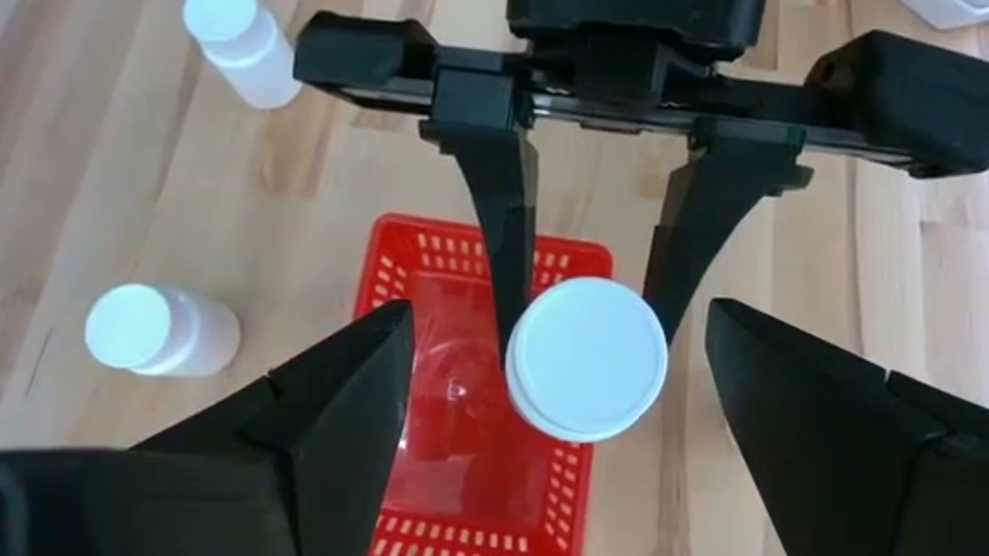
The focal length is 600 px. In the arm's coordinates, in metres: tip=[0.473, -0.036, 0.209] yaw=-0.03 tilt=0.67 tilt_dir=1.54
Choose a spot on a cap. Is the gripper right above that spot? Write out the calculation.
Cap: pixel (588, 343)
Going straight down, the gripper lands at: (565, 349)
Offset right in the picture ≈ 0.005 m
Offset up in the picture ≈ 0.001 m
Picture right, in the arm's axes = (cos(yaw), sin(yaw)) = (cos(-0.03), sin(-0.03)) = (1.000, -0.030)
Picture up, in the arm's axes = (-sin(yaw), cos(yaw)) = (0.030, 1.000)
Move = offset right · picture right + offset up · picture up = 0.005 · (1.000, -0.030) + 0.001 · (0.030, 1.000) = (0.005, 0.001) m
New position = tip + move = (0.473, -0.036) + (0.005, 0.001) = (0.478, -0.035) m
Length of the move = √(0.005² + 0.001²) = 0.005 m
Lined up (within 0.02 m)? 0.005 < 0.02, so yes
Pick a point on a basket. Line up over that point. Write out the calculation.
Basket: pixel (488, 485)
Going straight down, the gripper lands at: (565, 349)
Offset right in the picture ≈ -0.027 m
Offset up in the picture ≈ -0.047 m
Picture right, in the arm's axes = (cos(yaw), sin(yaw)) = (cos(-0.03), sin(-0.03)) = (1.000, -0.030)
Picture up, in the arm's axes = (-sin(yaw), cos(yaw)) = (0.030, 1.000)
Move = offset right · picture right + offset up · picture up = -0.027 · (1.000, -0.030) + (-0.047) · (0.030, 1.000) = (-0.028, -0.046) m
New position = tip + move = (0.473, -0.036) + (-0.028, -0.046) = (0.445, -0.082) m
Length of the move = √((-0.028)² + (-0.046)²) = 0.054 m
Lined up to begin with (within 0.02 m)? 0.054 ≥ 0.02, so no
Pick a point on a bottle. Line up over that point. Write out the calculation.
Bottle: pixel (236, 31)
Going straight down, the gripper lands at: (565, 349)
Offset right in the picture ≈ -0.149 m
Offset up in the picture ≈ 0.166 m
Picture right, in the arm's axes = (cos(yaw), sin(yaw)) = (cos(-0.03), sin(-0.03)) = (1.000, -0.030)
Picture up, in the arm's axes = (-sin(yaw), cos(yaw)) = (0.030, 1.000)
Move = offset right · picture right + offset up · picture up = -0.149 · (1.000, -0.030) + 0.166 · (0.030, 1.000) = (-0.144, 0.170) m
New position = tip + move = (0.473, -0.036) + (-0.144, 0.170) = (0.329, 0.134) m
Length of the move = √((-0.144)² + 0.170²) = 0.223 m
Lined up to begin with (within 0.02 m)? 0.223 ≥ 0.02, so no
